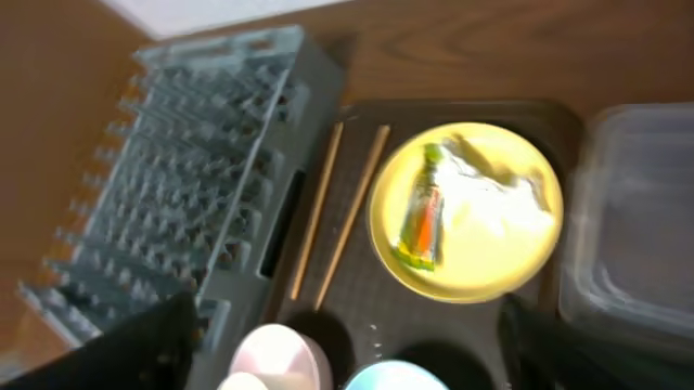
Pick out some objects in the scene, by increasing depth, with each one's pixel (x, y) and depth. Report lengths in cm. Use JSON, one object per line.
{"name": "clear plastic container", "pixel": [628, 263], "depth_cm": 27.9}
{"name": "yellow plate", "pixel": [480, 264], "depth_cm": 33.5}
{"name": "snack packet", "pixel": [418, 246], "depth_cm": 36.6}
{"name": "dark brown tray", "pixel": [367, 316], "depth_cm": 37.8}
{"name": "pink cup", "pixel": [275, 356], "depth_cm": 39.2}
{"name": "wooden chopstick", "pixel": [374, 155], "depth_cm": 43.7}
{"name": "wooden chopstick", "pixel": [307, 243], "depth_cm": 44.5}
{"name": "gray dish rack", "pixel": [198, 185], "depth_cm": 58.2}

